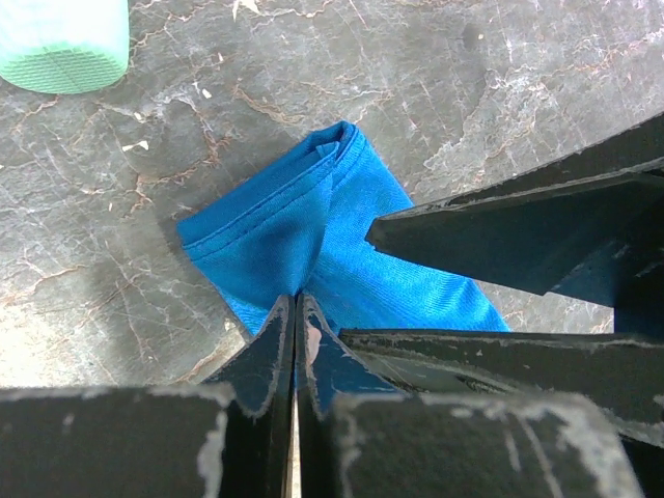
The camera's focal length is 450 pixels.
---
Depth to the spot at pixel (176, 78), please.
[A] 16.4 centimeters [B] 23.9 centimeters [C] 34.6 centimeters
[A] 16.4 centimeters
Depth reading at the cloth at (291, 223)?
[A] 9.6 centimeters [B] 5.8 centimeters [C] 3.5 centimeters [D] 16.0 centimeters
[D] 16.0 centimeters
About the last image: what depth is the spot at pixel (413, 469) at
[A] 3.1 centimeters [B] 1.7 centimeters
[A] 3.1 centimeters
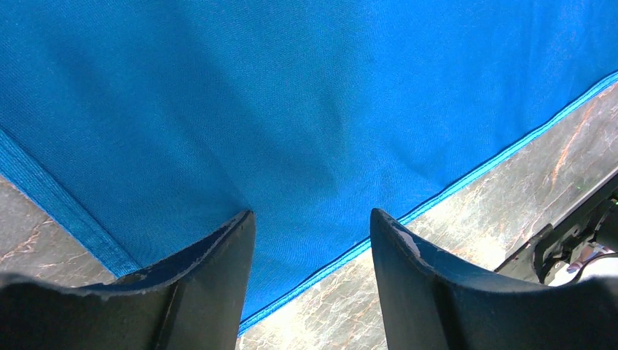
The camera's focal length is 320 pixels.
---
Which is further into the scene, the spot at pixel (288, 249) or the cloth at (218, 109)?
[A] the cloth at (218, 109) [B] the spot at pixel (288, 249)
[B] the spot at pixel (288, 249)
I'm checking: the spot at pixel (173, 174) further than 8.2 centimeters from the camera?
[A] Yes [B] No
[A] Yes
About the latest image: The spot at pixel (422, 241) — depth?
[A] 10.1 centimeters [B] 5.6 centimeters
[A] 10.1 centimeters
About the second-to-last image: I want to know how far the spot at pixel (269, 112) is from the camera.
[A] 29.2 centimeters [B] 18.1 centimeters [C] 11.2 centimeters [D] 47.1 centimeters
[B] 18.1 centimeters
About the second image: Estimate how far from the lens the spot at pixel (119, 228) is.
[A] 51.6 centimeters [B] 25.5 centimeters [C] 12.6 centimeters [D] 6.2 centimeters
[C] 12.6 centimeters
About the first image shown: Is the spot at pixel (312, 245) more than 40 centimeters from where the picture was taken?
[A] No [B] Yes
[A] No
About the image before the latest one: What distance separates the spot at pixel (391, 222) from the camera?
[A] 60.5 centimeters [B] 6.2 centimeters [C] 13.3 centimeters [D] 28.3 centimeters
[C] 13.3 centimeters
